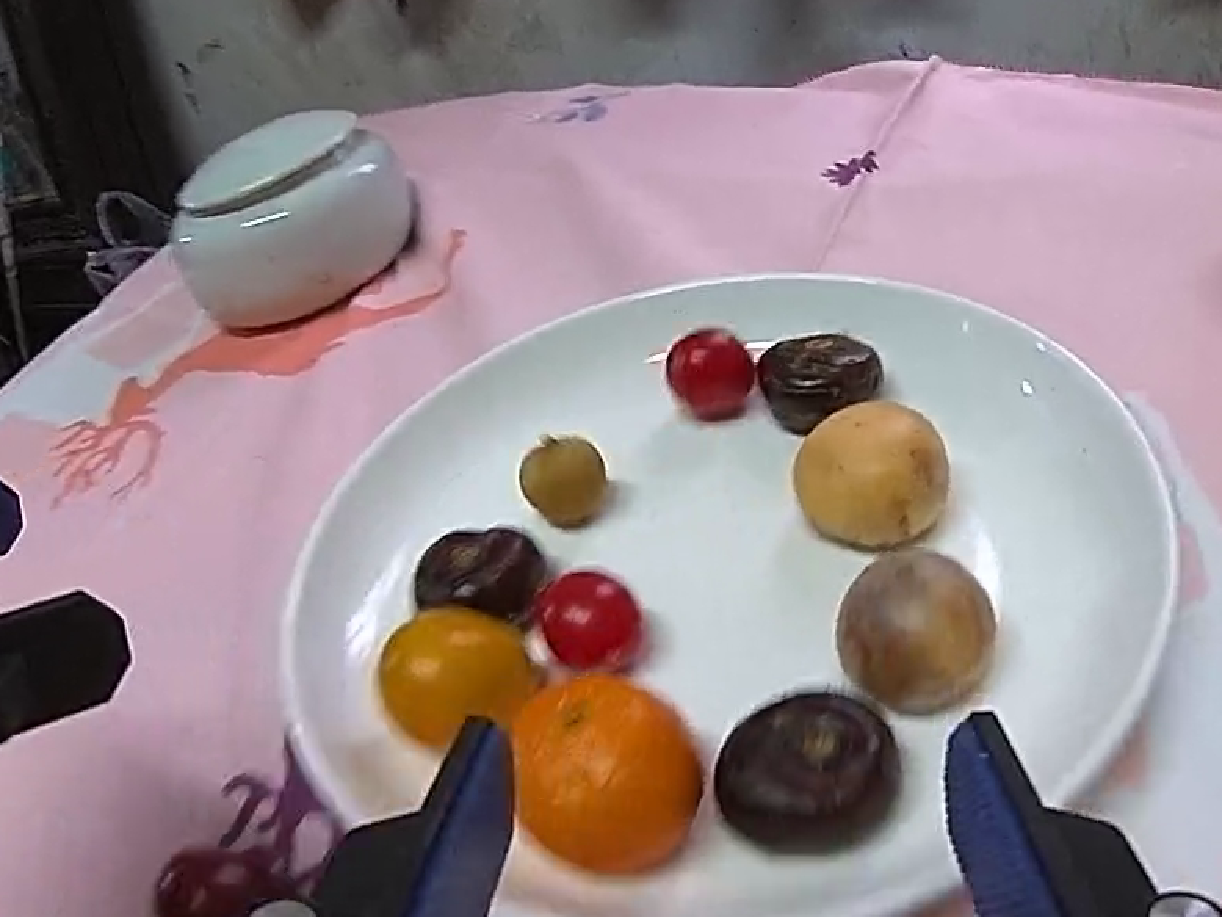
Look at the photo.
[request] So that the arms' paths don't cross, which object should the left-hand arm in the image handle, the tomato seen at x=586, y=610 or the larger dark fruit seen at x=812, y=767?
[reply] The tomato
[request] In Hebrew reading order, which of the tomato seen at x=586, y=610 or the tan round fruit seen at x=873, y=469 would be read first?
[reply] The tan round fruit
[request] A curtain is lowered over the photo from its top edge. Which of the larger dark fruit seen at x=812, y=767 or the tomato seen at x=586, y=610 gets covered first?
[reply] The tomato
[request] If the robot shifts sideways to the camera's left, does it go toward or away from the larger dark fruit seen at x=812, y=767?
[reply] Away from
